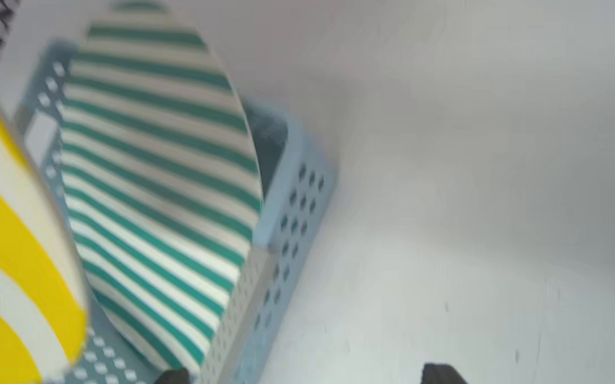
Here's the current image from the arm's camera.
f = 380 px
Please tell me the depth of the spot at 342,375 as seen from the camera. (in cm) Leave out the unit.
24.3

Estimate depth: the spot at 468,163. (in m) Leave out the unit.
0.240

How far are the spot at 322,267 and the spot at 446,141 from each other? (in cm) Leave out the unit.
10.9

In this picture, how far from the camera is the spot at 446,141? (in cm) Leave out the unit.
24.7

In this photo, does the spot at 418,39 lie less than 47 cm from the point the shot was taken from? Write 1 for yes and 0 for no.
1

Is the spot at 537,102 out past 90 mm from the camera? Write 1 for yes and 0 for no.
1

